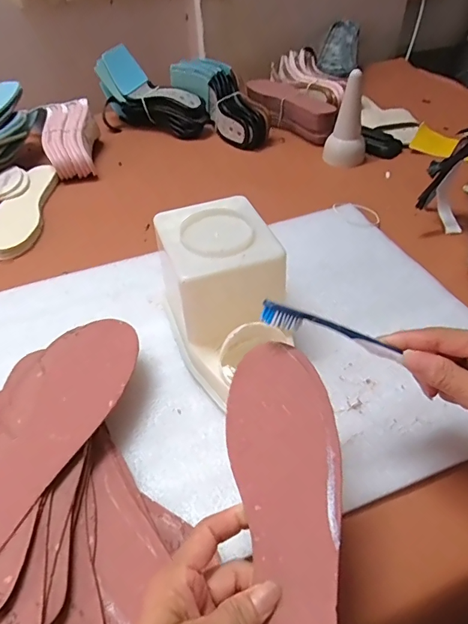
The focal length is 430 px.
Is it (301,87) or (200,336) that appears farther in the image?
(301,87)

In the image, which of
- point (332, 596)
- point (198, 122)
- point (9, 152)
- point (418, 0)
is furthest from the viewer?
point (418, 0)

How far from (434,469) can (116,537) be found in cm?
25.1

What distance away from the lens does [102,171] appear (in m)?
0.75

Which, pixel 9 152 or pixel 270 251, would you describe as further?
pixel 9 152

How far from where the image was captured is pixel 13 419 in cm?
35.6

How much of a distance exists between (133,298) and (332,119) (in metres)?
0.48

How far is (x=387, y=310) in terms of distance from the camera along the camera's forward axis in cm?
48.1

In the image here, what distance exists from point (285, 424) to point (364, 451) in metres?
0.11

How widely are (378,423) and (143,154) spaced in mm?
619

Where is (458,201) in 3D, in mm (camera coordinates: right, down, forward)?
(299, -147, 578)

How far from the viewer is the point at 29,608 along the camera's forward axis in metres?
0.26

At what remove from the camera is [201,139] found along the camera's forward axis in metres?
0.82

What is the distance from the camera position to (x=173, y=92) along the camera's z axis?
0.80 meters

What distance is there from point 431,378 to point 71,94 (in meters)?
0.94

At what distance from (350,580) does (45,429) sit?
10.15 inches

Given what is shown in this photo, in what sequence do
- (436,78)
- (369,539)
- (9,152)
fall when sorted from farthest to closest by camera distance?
(436,78) → (9,152) → (369,539)

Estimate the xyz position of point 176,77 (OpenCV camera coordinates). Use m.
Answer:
(-0.110, -0.452, 0.836)

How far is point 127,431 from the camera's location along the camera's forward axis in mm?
385

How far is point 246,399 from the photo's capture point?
0.31 metres

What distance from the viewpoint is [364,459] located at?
1.177 ft

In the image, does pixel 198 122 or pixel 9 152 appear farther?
pixel 198 122

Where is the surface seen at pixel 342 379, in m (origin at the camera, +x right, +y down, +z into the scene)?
(0.105, 0.065, 0.420)
